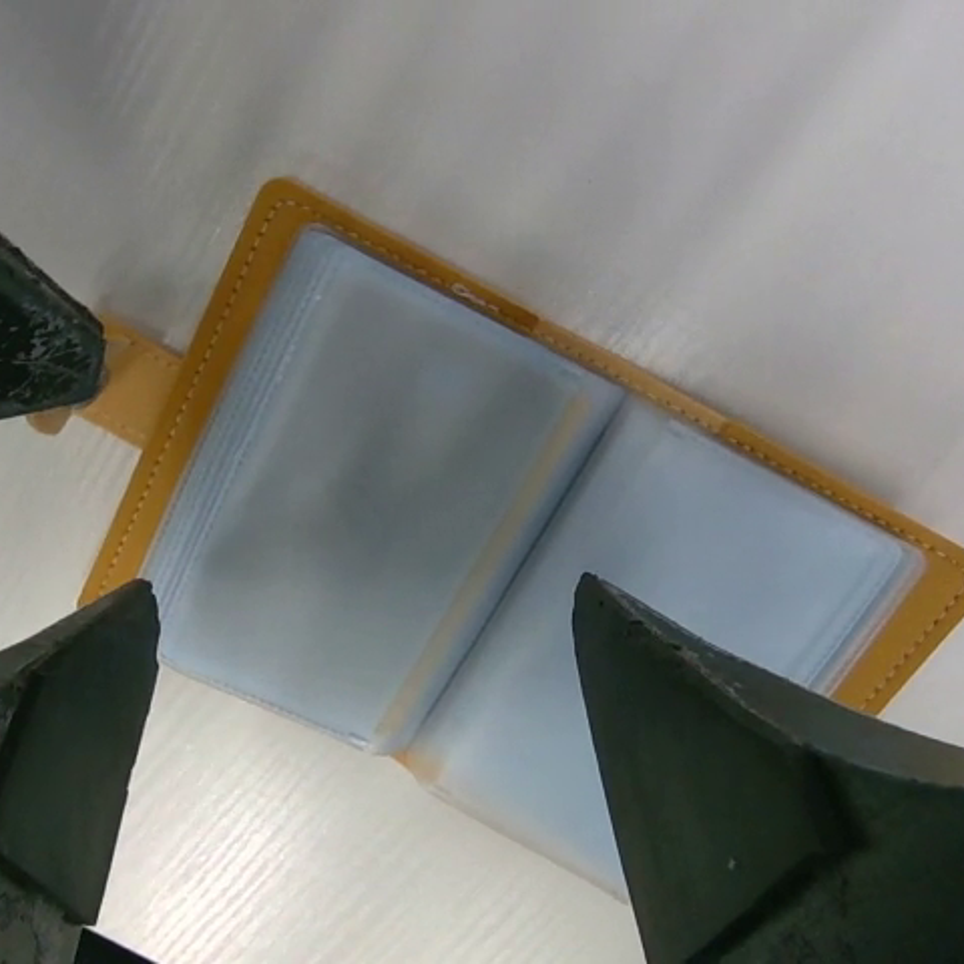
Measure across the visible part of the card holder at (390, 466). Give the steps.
Physical span: about 10.0 cm
Edge pixels: (420, 776), (636, 368)
Apparent span = sqrt((636 - 420)^2 + (776 - 368)^2) = 462 px
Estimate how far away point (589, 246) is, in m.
0.152
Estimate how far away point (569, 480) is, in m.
0.156
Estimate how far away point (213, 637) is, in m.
0.167
